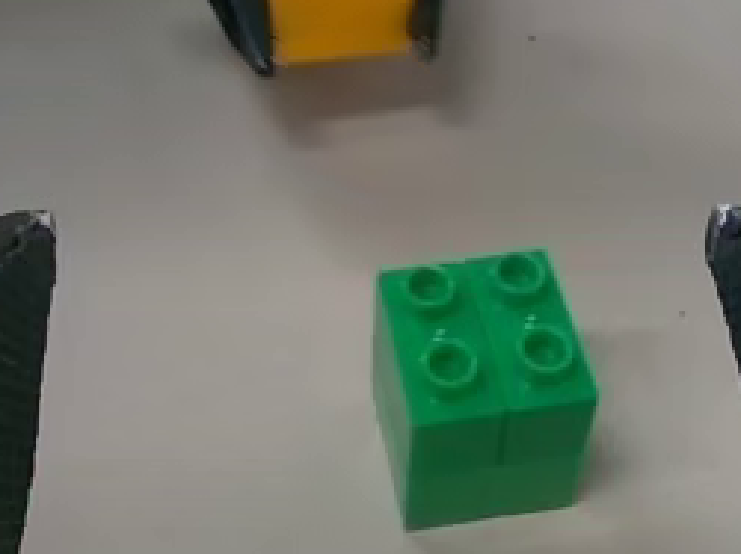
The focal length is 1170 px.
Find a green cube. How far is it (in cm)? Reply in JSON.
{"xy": [481, 371], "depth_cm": 18.8}
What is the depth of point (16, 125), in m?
0.28
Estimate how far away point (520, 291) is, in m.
0.19
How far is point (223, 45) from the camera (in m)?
0.30
